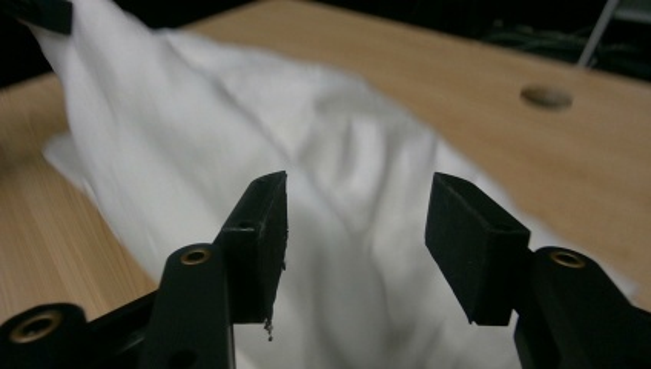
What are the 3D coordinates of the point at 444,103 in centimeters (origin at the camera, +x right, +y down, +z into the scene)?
(12.9, -8.7, 35.6)

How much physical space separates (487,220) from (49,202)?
344 millimetres

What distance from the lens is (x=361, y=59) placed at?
450 millimetres

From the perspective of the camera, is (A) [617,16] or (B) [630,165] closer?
(B) [630,165]

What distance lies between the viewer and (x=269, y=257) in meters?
0.077

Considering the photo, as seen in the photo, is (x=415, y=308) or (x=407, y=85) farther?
(x=407, y=85)

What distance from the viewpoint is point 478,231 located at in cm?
7.3

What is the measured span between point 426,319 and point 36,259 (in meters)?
0.274

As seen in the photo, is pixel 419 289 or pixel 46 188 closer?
pixel 419 289

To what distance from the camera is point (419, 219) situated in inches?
9.33

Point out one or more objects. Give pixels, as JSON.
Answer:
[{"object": "cloth", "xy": [191, 116]}]

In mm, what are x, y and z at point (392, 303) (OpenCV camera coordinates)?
(40, 70, 197)

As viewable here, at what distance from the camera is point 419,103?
1.177 ft

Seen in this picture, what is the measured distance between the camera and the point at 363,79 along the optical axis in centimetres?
40.7

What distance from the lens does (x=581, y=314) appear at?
5.2cm

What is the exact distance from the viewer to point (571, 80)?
378 mm

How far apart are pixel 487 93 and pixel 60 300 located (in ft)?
1.390

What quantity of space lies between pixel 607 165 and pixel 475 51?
0.241 m
